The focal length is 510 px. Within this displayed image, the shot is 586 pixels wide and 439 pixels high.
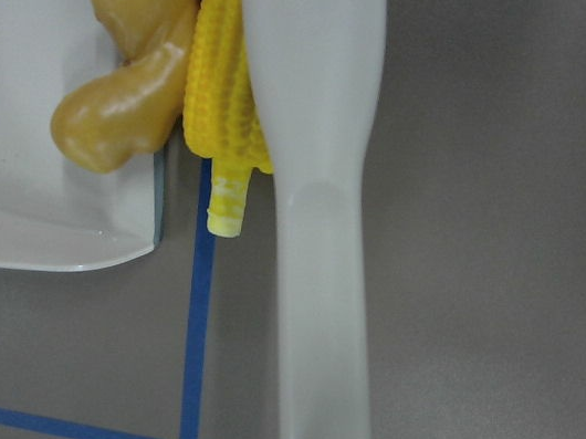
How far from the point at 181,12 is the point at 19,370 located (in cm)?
20.8

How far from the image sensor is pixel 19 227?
10.01 inches

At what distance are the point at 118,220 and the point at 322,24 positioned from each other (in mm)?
158

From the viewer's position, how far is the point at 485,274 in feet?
0.773

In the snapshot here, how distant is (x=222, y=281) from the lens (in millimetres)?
251

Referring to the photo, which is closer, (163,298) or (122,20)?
(122,20)

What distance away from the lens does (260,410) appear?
0.263 m

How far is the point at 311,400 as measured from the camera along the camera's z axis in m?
0.134

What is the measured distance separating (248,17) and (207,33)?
6.4cm

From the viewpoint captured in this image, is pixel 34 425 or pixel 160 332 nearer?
pixel 160 332

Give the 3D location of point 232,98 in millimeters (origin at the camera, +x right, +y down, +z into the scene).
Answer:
(-23, -46, 191)

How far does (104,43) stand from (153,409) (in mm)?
186

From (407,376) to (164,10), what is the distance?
19.8 centimetres

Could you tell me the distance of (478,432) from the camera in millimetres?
252

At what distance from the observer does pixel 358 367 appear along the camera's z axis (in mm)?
136

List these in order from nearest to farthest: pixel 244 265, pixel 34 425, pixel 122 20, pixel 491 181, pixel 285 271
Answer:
pixel 285 271 → pixel 122 20 → pixel 491 181 → pixel 244 265 → pixel 34 425

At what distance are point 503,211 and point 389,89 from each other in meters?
0.074

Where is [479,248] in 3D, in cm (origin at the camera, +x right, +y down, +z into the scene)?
(8.4, 1.3, 23.3)

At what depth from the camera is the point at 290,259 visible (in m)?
0.135

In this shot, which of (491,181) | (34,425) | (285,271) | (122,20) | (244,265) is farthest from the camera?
(34,425)

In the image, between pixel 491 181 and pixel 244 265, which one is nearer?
pixel 491 181

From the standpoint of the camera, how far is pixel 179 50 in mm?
205

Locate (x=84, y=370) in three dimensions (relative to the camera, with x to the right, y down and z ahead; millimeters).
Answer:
(-110, 80, 271)
